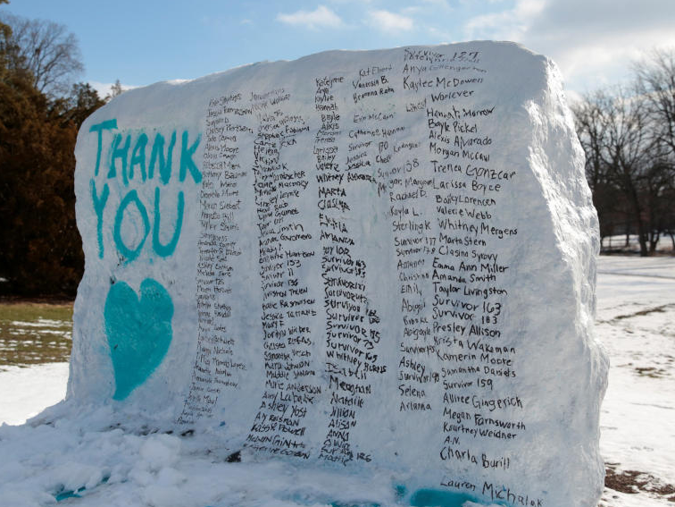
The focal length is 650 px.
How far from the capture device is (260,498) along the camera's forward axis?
3303 millimetres

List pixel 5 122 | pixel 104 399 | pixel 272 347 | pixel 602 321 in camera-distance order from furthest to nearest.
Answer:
pixel 5 122, pixel 602 321, pixel 104 399, pixel 272 347

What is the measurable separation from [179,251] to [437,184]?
204 centimetres

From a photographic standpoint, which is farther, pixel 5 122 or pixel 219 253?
pixel 5 122

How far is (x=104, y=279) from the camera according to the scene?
5.18m

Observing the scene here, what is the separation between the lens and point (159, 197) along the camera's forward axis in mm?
4891

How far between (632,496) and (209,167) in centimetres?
366

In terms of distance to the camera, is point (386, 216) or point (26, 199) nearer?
point (386, 216)

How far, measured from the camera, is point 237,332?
170 inches

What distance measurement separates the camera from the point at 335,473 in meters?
3.61

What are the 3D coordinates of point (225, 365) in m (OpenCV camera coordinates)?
(-0.75, 0.75, 4.34)

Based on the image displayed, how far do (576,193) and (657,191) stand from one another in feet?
118

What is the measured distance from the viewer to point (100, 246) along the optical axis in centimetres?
522

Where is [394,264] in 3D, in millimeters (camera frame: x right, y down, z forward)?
(326, 62, 3772)

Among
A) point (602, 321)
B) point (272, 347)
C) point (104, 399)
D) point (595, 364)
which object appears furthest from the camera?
point (602, 321)

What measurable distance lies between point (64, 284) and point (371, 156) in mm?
16457

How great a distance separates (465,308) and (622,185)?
38019mm

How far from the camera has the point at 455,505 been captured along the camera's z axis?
3238mm

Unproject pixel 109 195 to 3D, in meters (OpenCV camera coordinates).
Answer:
(-1.84, -0.47, 5.20)

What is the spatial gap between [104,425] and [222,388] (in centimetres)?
93

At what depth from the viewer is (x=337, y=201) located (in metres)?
3.98

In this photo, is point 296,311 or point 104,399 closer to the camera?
point 296,311

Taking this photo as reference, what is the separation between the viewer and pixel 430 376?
356 centimetres
